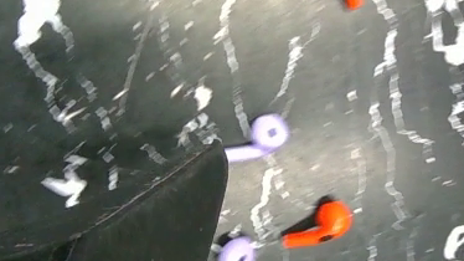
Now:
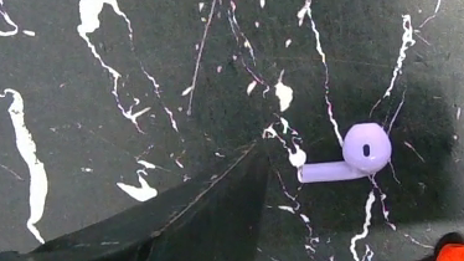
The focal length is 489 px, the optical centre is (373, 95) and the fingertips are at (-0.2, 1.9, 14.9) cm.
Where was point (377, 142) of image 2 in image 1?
[278, 128]
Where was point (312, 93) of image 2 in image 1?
[226, 94]
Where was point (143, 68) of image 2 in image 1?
[80, 75]
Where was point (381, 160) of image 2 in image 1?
[281, 142]
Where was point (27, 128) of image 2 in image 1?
out of view
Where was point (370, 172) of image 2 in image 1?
[271, 151]
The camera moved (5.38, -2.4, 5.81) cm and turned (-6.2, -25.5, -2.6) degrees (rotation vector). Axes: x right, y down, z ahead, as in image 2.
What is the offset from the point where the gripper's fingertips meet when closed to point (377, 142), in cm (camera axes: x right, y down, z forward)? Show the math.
Same point in image 1: (278, 128)
Lens distortion: small
Corrected for the turn = (278, 128) rotated by (6.2, 25.5, 2.6) degrees = (499, 75)
Parallax in x = 499 - 377 = 122 px
Pixels from centre = 499 - 373 = 126 px
Depth = (focal length * move right - pixels from centre * move ahead) / parallax = (489 * 5.38 - 126 * 5.81) / 122 = (2630.82 - 732.06) / 122 = 1898.76 / 122 = 15.6 cm
Right of the camera = (x - centre x) * depth / focal length = (377 - 373) * 15.6 / 489 = 0.1 cm
Down from the camera = (y - centre y) * depth / focal length = (142 - 95) * 15.6 / 489 = 1.5 cm
Offset = (right, down, depth) - fingertips = (0.1, 1.5, 15.6) - (-0.2, 1.9, 14.9) = (0.3, -0.4, 0.7) cm
Would closing now pinch that exact spot? maybe
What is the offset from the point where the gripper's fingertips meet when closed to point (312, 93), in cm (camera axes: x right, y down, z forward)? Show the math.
Same point in image 1: (226, 94)
Lens distortion: small
Corrected for the turn = (226, 94) rotated by (6.2, 25.5, 2.6) degrees = (450, 39)
Parallax in x = 450 - 312 = 138 px
Pixels from centre = 450 - 373 = 77 px
Depth = (focal length * move right - pixels from centre * move ahead) / parallax = (489 * 5.38 - 77 * 5.81) / 138 = (2630.82 - 447.37) / 138 = 2183.45 / 138 = 15.8 cm
Right of the camera = (x - centre x) * depth / focal length = (312 - 373) * 15.8 / 489 = -2.0 cm
Down from the camera = (y - centre y) * depth / focal length = (93 - 95) * 15.8 / 489 = -0.1 cm
Offset = (right, down, depth) - fingertips = (-2.0, -0.1, 15.8) - (-0.2, 1.9, 14.9) = (-1.8, -2.0, 0.9) cm
Would closing now pinch that exact spot? no
